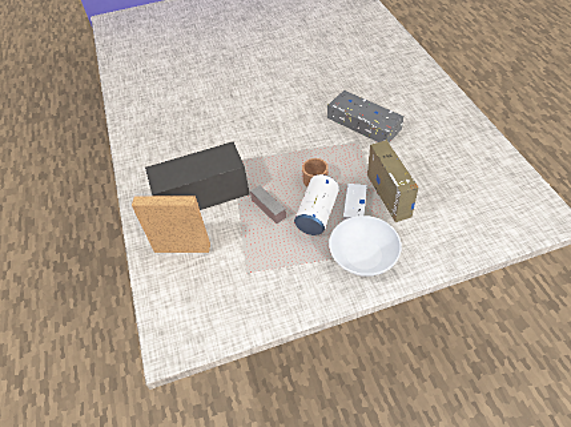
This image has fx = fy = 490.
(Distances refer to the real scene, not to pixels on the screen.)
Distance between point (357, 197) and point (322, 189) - 3.5 inches
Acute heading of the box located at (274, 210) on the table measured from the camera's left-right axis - 51°
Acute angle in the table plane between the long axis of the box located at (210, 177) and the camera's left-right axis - 20°
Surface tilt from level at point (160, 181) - 0°
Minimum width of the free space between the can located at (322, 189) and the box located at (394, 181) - 3.4 inches
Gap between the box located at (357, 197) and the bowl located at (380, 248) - 0.5 inches
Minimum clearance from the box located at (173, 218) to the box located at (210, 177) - 2.2 inches
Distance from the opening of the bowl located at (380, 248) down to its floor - 1.4 inches
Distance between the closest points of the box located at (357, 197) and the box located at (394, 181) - 0.8 inches
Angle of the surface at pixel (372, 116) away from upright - 89°
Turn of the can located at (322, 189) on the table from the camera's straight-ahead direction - 24°
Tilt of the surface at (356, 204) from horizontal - 0°
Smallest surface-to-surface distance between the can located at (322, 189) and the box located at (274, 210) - 1.1 inches
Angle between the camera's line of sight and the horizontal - 52°
